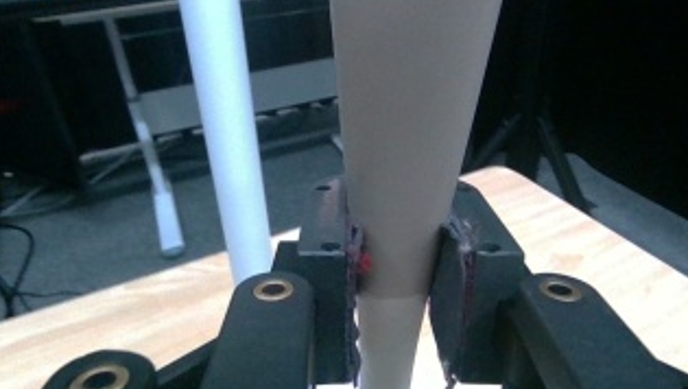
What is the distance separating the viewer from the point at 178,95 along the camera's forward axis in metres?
1.574

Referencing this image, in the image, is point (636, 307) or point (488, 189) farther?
point (488, 189)

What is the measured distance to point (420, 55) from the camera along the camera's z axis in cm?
6.4

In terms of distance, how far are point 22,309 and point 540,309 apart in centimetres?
155.6

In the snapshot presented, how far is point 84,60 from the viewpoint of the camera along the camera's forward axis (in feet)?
5.972

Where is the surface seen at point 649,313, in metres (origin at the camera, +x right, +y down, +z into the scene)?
(0.265, 0.103, 0.406)

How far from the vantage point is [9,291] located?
1.344 m

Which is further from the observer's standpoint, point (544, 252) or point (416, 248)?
point (544, 252)

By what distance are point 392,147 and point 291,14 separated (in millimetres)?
1806

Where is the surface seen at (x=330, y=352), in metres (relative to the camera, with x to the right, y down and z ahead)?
(-0.002, 0.027, 0.081)

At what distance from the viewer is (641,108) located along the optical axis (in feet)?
4.485

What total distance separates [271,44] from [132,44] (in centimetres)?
48.5

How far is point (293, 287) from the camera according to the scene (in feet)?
0.237

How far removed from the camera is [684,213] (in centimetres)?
126.7

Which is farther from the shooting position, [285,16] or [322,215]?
[285,16]

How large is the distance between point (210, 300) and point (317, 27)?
155.3 cm

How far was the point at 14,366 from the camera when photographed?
0.398 metres
